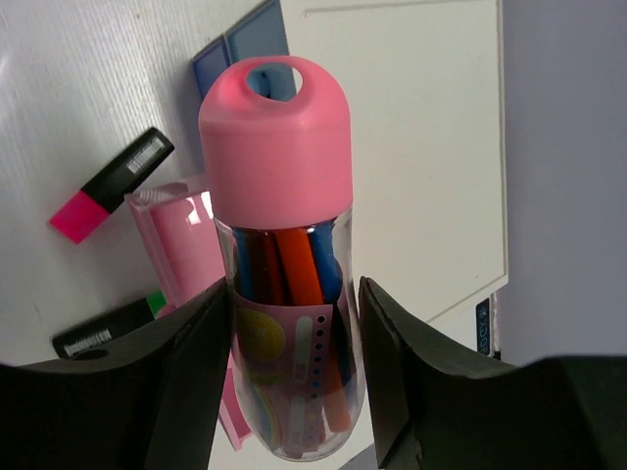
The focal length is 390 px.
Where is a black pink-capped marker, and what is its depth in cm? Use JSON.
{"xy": [99, 198], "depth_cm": 28.3}
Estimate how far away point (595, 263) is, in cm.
48.8
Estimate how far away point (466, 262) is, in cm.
29.2
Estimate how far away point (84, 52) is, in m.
0.27
